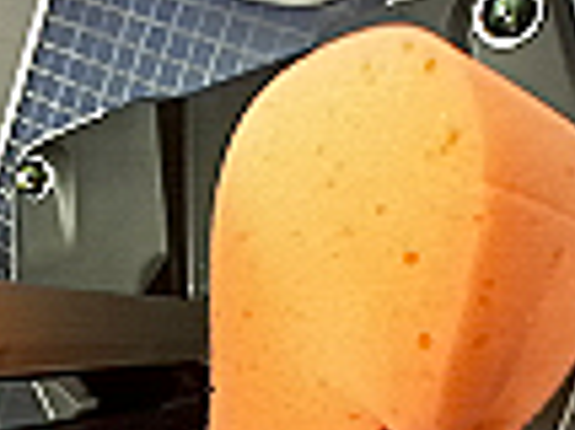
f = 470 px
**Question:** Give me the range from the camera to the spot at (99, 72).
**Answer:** ~93.3 centimetres

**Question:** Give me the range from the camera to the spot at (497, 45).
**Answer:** ~38.4 centimetres

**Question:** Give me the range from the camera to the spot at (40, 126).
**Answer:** ~99.2 centimetres

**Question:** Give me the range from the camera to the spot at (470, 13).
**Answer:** ~40.1 centimetres

